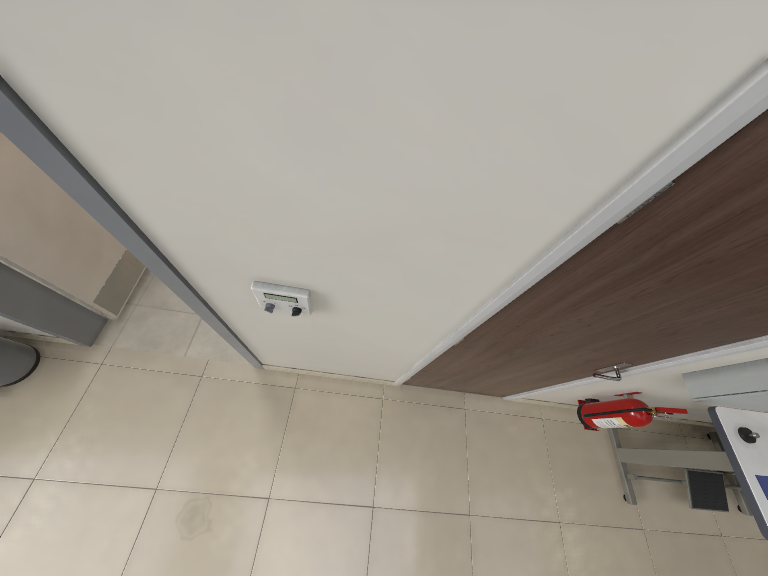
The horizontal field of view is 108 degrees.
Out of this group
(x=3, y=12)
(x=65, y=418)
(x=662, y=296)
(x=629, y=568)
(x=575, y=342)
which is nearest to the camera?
(x=3, y=12)

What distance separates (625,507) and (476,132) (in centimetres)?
271.5

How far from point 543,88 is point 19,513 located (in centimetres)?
266.0

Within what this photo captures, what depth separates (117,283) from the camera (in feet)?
6.039

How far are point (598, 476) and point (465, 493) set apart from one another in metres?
0.999

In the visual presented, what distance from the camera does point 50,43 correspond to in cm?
33.4

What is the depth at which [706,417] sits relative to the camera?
200.7cm

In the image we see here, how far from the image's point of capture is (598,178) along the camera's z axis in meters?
0.423

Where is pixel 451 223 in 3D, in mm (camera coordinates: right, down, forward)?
(130, -124, 535)

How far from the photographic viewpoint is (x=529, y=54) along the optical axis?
0.301 metres

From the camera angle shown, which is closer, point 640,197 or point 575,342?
point 640,197

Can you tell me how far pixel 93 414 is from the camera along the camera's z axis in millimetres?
1628

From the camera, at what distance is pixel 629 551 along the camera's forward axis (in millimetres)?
1759

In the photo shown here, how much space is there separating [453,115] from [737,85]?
30.4 cm

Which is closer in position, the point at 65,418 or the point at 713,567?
the point at 65,418

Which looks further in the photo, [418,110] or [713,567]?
[713,567]

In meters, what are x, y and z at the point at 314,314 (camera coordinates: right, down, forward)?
(-0.250, 0.095, 1.000)

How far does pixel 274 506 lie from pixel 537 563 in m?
1.586

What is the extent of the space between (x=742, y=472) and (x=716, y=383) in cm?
73.5

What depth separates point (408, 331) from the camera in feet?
3.480

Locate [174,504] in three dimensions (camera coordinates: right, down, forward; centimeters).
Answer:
(-113.6, 117.3, 150.5)

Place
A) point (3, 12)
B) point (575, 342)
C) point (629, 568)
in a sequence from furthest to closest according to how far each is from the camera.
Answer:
1. point (629, 568)
2. point (575, 342)
3. point (3, 12)

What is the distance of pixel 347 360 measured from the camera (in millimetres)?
1536
